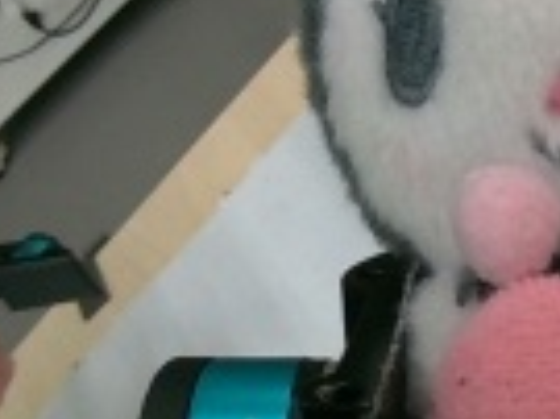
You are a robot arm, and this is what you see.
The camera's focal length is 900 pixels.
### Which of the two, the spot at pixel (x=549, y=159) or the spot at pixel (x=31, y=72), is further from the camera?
the spot at pixel (x=31, y=72)

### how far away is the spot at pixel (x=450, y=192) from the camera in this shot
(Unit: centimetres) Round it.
about 8cm

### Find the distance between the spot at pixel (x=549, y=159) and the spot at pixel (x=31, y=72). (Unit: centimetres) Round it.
about 198cm

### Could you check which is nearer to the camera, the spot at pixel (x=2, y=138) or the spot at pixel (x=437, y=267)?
the spot at pixel (x=437, y=267)

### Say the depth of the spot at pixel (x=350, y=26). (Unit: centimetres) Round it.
about 8cm

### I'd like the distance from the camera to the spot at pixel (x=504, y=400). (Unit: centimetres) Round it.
about 7cm

